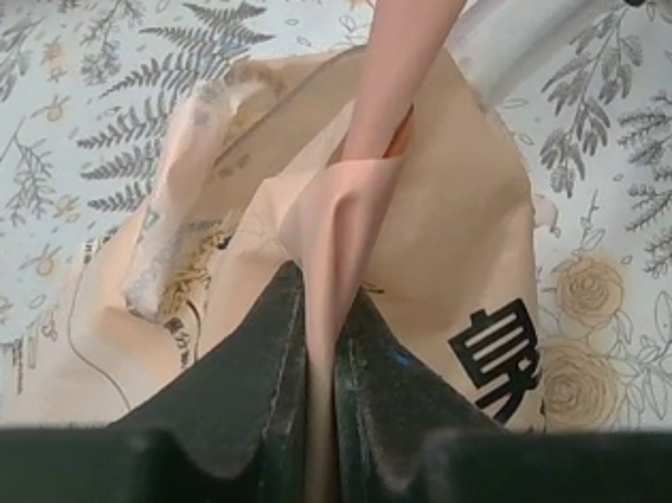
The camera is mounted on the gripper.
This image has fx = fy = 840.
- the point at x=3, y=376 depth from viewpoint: 38.6 centimeters
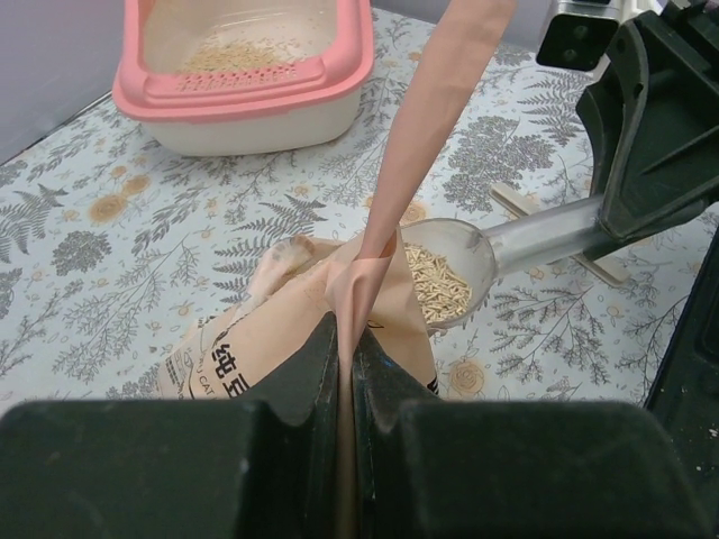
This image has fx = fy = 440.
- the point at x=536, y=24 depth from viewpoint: 59.3 centimeters
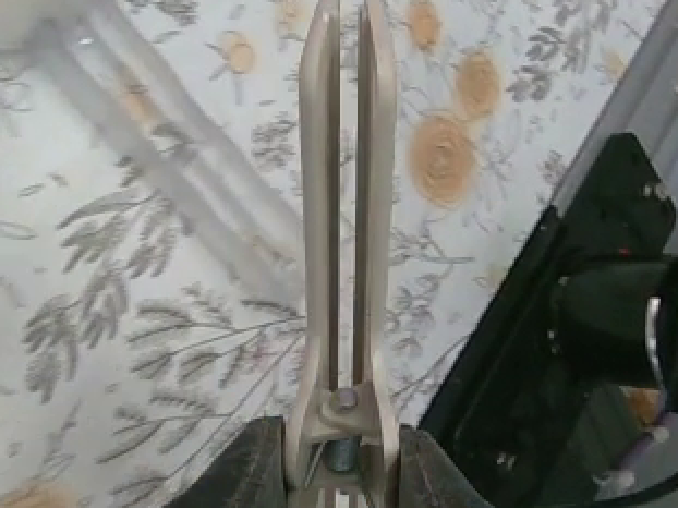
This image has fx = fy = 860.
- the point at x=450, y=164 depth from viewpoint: 37.5 centimeters
